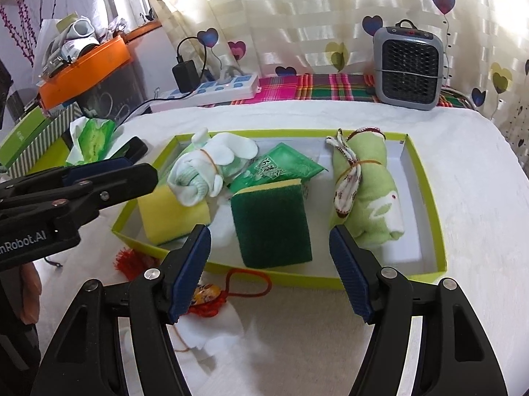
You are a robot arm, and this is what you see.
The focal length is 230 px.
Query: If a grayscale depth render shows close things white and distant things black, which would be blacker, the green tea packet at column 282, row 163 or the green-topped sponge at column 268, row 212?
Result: the green tea packet
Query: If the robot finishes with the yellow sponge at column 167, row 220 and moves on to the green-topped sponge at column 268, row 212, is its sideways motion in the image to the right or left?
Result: right
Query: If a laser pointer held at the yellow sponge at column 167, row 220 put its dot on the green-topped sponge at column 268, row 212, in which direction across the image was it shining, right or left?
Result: right
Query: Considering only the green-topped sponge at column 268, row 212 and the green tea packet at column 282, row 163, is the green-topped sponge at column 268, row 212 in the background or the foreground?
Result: the foreground
